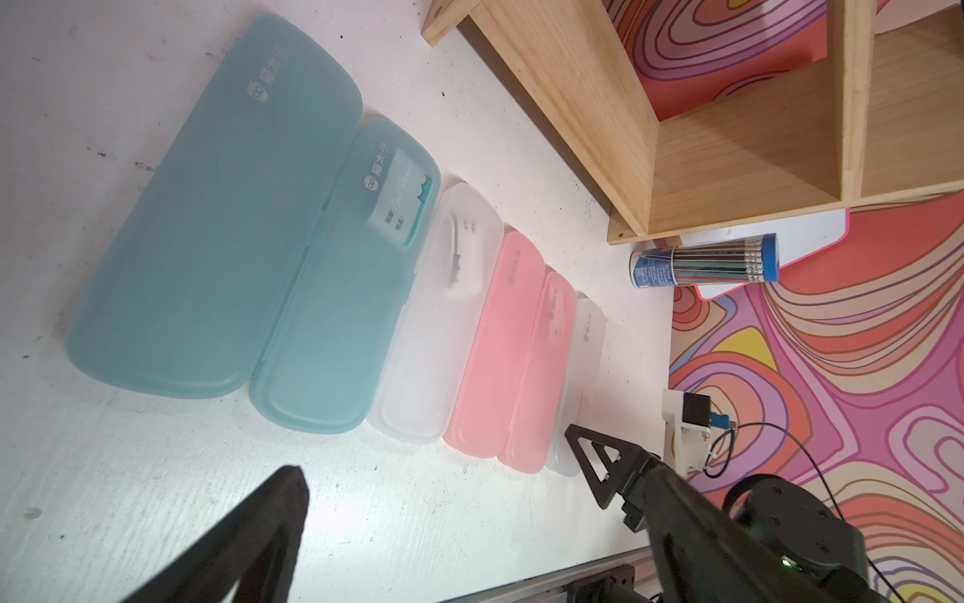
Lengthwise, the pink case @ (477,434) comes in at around 22 centimetres.
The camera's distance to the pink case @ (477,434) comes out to 32 centimetres.
